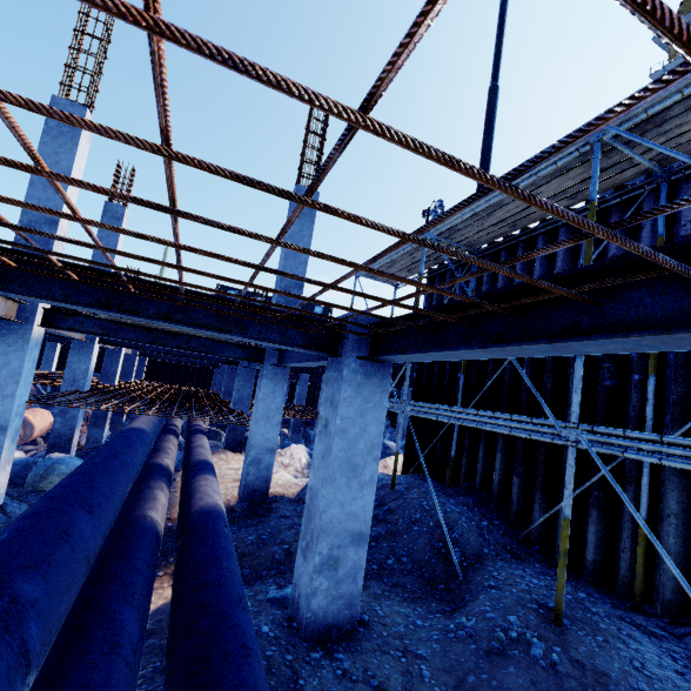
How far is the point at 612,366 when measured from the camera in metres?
5.86

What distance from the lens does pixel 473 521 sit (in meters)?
6.83

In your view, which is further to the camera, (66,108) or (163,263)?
(66,108)

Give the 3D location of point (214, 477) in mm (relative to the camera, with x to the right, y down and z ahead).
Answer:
(-2501, 2544, 7201)

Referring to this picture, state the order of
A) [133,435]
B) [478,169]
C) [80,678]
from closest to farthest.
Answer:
[478,169], [80,678], [133,435]

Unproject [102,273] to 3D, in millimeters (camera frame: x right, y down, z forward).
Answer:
(-2259, -669, 3572)

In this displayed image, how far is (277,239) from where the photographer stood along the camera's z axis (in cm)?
178

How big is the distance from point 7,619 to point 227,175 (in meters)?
2.24

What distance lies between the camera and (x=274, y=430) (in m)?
8.81

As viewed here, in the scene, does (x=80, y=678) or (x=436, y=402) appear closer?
(x=80, y=678)

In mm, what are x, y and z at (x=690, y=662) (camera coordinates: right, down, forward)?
(3615, 3320, 3789)

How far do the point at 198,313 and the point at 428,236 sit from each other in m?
6.16

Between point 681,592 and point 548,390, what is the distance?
10.6ft

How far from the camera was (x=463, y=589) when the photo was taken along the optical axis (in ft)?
17.5

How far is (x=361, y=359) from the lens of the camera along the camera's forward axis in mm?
4225

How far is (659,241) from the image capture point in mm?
5410

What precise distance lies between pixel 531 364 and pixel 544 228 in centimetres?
272

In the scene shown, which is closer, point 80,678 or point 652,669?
point 80,678

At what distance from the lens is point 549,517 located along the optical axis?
639cm

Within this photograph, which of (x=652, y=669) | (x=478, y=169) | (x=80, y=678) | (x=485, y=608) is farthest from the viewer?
(x=485, y=608)

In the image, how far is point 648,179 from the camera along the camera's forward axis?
576 cm

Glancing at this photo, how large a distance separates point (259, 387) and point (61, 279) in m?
5.88

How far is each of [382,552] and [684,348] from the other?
5.91 metres
